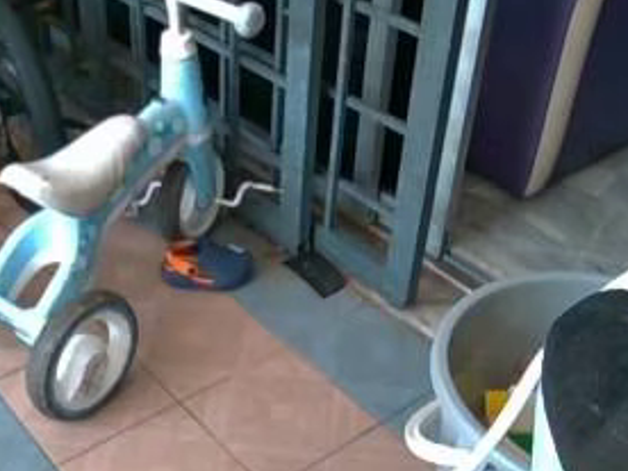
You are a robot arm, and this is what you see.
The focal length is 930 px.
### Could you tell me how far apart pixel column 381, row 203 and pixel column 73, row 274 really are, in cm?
44 centimeters

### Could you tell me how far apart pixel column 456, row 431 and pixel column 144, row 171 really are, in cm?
63 centimeters

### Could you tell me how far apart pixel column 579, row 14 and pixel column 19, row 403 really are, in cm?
95 centimeters

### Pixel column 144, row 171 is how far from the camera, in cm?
126 centimeters

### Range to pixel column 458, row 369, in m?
0.92 meters

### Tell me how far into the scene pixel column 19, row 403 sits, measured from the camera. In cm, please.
115 centimeters

